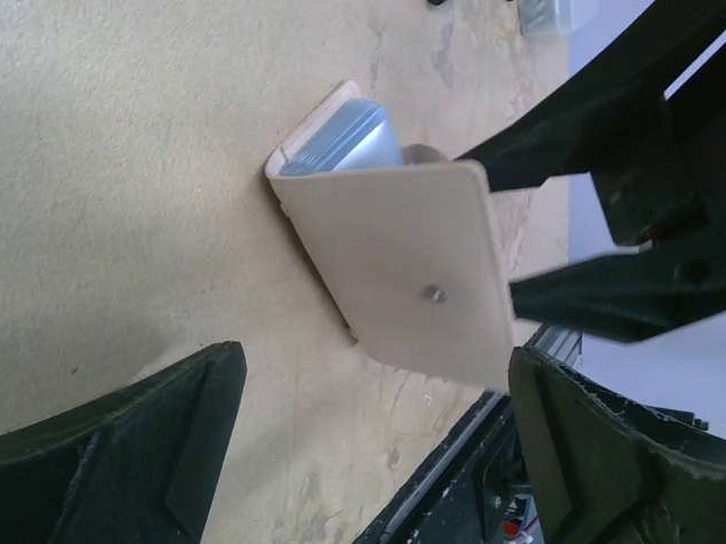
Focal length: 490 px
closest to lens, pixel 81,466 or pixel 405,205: pixel 81,466
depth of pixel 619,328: 17.8 cm
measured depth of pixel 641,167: 18.7 cm
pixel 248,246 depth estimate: 18.6 cm
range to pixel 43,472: 6.8 cm
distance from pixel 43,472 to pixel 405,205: 11.5 cm
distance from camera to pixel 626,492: 7.1 cm
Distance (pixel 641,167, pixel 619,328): 6.5 cm
